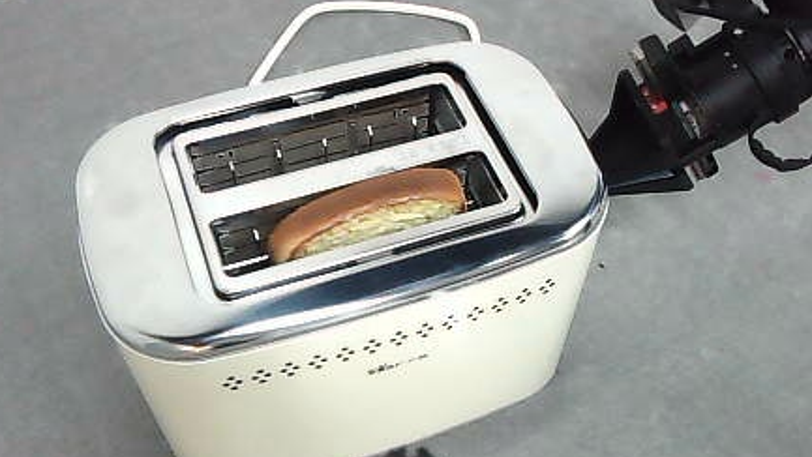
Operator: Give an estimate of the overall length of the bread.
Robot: 9.6 centimeters
